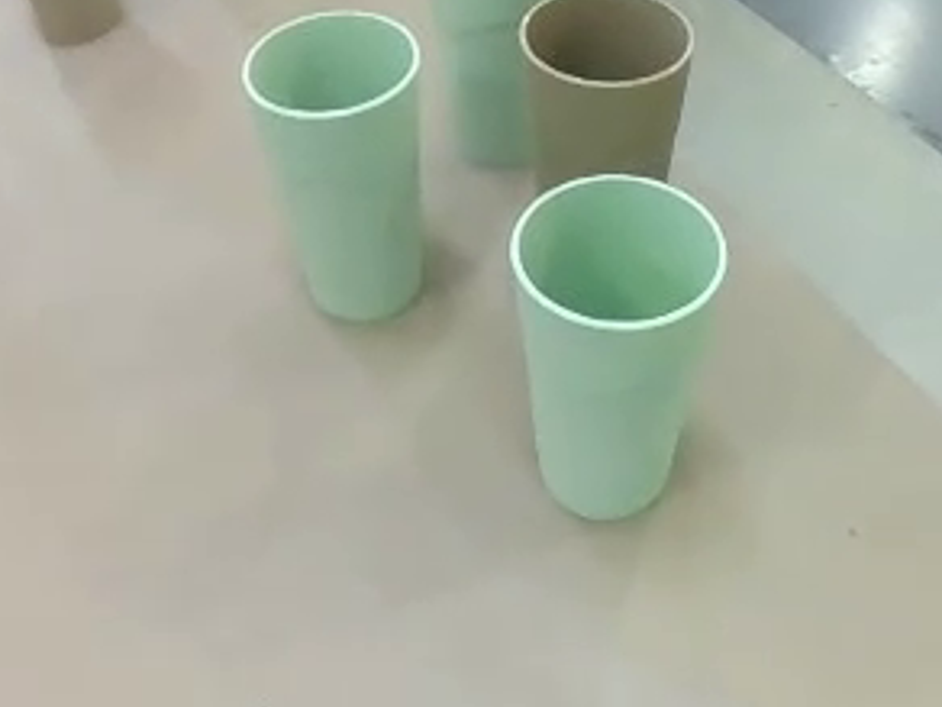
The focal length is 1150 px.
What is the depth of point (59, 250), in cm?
70.5
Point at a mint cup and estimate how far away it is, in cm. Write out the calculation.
Position in the image: (614, 253)
Endpoints: (524, 347), (704, 347)
Apparent size = 704 - 524 = 180 px
True size ≈ 7.5 cm
Distance from the camera = focal length · true size / apparent size = 1150 · 7.5 / 180 = 47.9 cm
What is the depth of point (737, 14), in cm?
237.9
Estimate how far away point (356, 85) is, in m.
0.596
